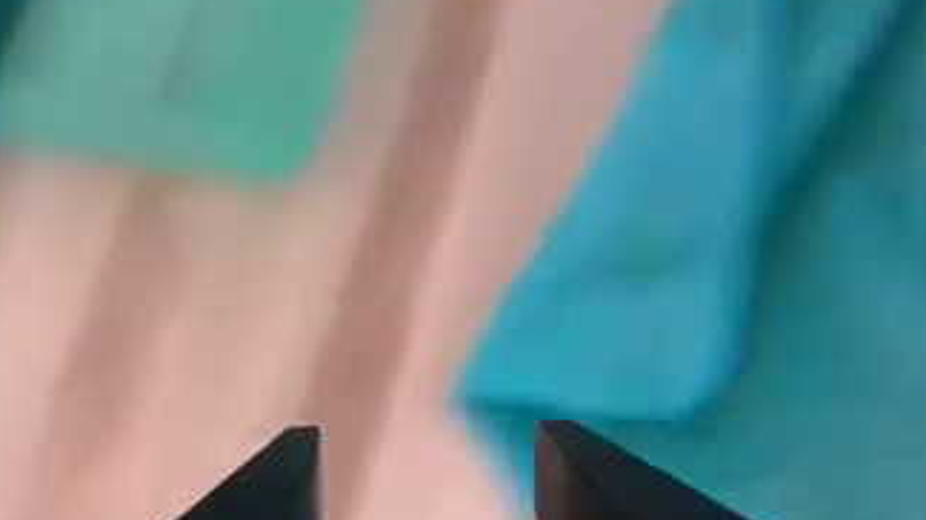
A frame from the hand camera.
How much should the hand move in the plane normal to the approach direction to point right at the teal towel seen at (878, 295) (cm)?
The gripper should go 12.5 cm right and 2.1 cm down.
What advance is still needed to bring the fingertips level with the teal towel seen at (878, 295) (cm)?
About 12.1 cm along the axis.
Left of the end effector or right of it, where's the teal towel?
I'd say right.
